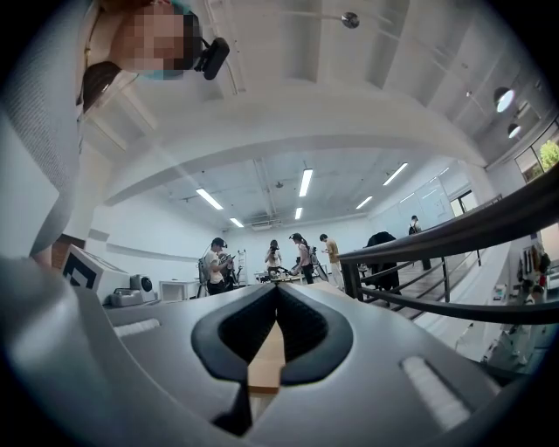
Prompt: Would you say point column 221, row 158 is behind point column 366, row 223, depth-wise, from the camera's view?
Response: nope

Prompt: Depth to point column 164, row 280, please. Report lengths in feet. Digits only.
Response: 8.8

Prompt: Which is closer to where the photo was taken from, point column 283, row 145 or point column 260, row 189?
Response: point column 283, row 145

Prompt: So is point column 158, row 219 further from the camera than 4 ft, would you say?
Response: yep

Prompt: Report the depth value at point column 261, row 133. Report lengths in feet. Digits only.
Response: 3.7

